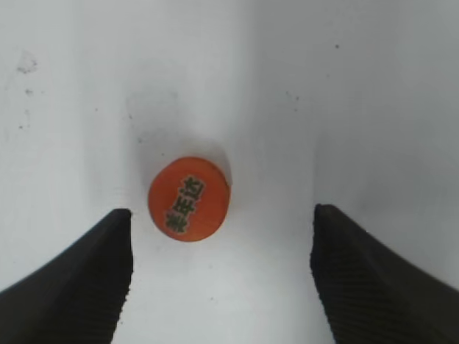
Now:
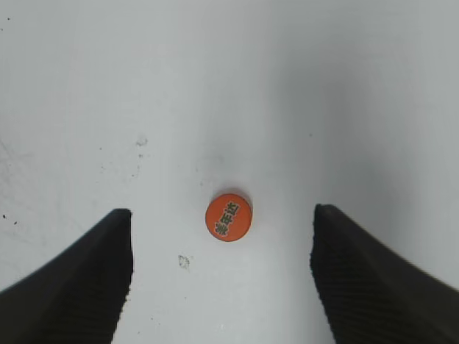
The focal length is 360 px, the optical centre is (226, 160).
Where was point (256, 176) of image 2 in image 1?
[236, 125]
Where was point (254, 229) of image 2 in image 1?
[234, 216]
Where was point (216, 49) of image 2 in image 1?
out of view
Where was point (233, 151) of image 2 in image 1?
[193, 81]
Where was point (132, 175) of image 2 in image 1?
[19, 126]
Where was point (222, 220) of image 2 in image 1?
[177, 207]
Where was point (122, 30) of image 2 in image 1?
out of view
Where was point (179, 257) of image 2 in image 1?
hidden
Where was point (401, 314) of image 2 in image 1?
on the gripper
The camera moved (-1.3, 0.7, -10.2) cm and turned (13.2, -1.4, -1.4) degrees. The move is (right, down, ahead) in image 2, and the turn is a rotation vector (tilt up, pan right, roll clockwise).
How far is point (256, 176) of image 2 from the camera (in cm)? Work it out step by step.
Same point in image 1: (236, 125)
Lens distortion: small
Without the rotation = (236, 125) rotated by (-13.2, 1.4, 1.4) degrees = (245, 209)
Disparity in y = 209 − 176 = 33 px
Pixels from centre = 209 − 160 = 49 px
Depth = (focal length × move down − pixels from centre × move ahead) / disparity = (360 × 0.7 − 49 × (-10.2)) / 33 = (252 − (-499.8)) / 33 = 751.8 / 33 = 22.8 cm
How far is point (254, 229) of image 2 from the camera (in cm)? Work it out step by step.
Same point in image 1: (234, 216)
Lens distortion: small
Without the rotation = (234, 216) rotated by (-13.2, 1.4, 1.4) degrees = (241, 306)
Disparity in y = 306 − 229 = 77 px
Pixels from centre = 306 − 160 = 146 px
Depth = (focal length × move down − pixels from centre × move ahead) / disparity = (360 × 0.7 − 146 × (-10.2)) / 77 = (252 − (-1489.2)) / 77 = 1741.2 / 77 = 22.6 cm
